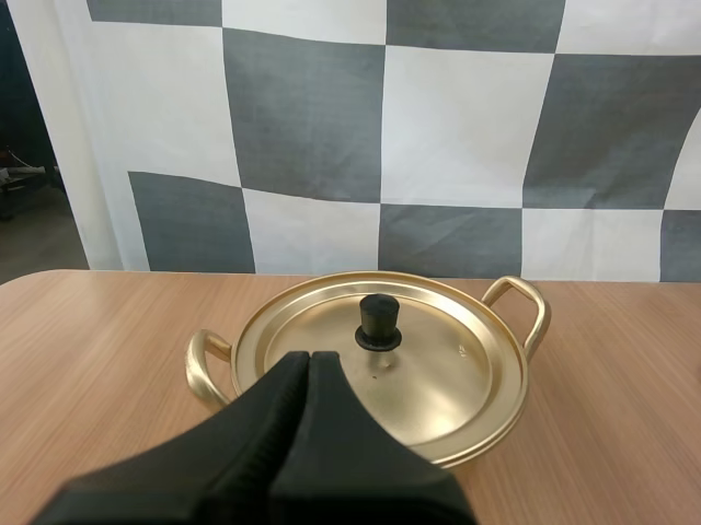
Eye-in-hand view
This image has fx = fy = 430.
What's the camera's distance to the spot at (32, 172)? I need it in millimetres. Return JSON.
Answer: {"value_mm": 2819}
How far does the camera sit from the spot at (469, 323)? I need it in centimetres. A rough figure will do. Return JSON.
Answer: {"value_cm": 29}
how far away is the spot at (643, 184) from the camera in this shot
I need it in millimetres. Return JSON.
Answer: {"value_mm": 453}
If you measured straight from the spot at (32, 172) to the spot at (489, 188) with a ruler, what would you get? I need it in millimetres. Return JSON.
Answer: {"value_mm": 3352}
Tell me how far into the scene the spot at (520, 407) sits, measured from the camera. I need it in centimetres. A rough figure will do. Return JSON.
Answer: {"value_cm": 22}
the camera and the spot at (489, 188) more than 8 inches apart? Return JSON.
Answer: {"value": true}
